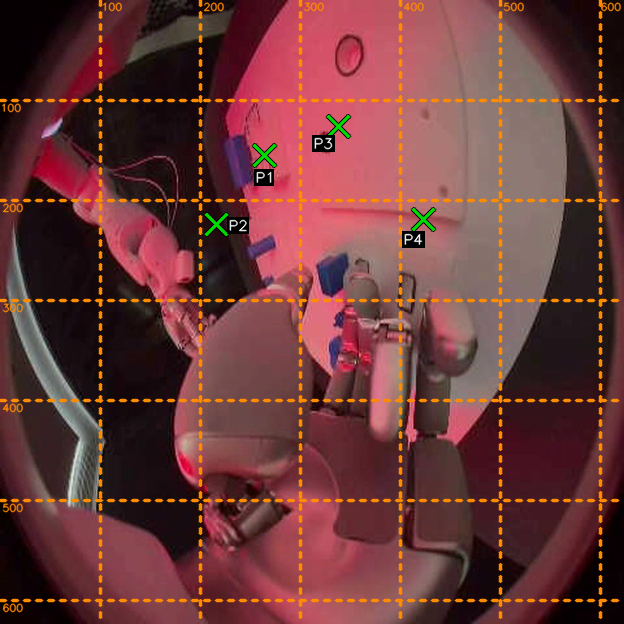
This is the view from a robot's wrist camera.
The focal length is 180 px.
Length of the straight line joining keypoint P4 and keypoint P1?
14.8 cm.
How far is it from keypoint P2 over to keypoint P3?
61.7 cm.
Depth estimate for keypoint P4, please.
8.1 cm.
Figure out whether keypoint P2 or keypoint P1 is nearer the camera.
Keypoint P1.
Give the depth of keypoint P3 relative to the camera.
8.7 cm.
